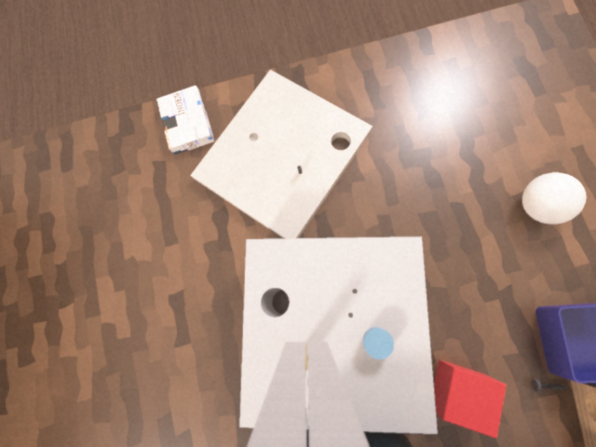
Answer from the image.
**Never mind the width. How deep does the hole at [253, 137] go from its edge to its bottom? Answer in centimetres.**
0.6

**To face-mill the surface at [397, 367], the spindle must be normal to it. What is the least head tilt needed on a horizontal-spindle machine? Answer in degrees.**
90

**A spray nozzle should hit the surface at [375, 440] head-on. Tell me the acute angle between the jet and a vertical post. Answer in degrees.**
90

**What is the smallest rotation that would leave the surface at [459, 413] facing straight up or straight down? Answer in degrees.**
0

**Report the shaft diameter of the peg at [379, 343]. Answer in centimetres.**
2.6

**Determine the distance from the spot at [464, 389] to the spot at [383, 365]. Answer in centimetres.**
8.5

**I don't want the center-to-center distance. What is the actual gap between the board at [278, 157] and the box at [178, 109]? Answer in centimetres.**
1.0

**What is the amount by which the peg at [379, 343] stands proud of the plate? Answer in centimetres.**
1.8

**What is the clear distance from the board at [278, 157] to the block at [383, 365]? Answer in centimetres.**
0.4

